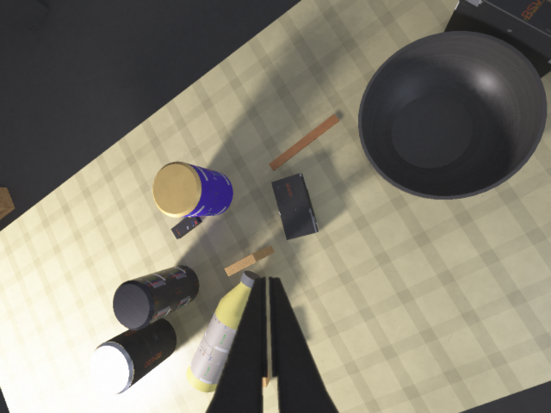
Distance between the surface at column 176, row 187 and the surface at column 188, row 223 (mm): 118
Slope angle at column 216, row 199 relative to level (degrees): 90
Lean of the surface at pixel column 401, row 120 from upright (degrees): 90
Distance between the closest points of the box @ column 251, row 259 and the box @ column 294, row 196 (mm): 32
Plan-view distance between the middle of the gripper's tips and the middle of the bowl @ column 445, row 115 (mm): 177
